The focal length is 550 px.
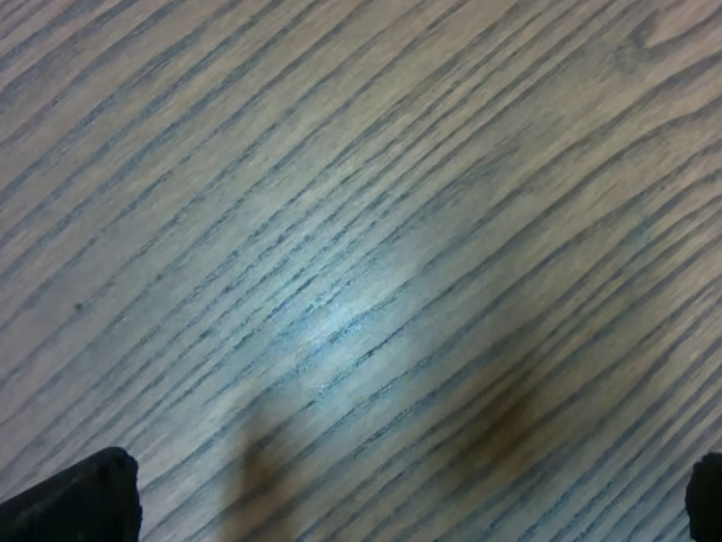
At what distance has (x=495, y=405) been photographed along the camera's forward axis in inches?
5.71

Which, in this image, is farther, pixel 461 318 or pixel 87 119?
pixel 87 119

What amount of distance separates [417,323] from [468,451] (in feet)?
0.120

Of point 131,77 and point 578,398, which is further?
point 131,77

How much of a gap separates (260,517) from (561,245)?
4.31 inches

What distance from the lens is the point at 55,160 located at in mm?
170

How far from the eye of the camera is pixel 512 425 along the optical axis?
5.66 inches

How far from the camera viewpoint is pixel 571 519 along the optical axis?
0.138 meters

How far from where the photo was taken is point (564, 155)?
0.503 ft

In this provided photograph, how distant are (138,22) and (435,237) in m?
0.111

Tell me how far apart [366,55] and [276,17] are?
1.18 inches

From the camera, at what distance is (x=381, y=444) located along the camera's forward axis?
14.7 centimetres

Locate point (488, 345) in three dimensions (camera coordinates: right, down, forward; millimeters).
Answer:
(35, 20, 148)

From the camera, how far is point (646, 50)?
0.155 m

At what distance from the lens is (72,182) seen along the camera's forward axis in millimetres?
169

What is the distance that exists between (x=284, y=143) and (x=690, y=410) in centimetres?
13.6

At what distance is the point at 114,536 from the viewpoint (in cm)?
9.1

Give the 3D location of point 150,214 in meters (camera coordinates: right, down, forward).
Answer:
(-0.059, -0.016, 0.164)

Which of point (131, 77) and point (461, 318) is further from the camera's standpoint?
point (131, 77)

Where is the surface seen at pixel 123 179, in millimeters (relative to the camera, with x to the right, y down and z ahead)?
(-67, -26, 167)
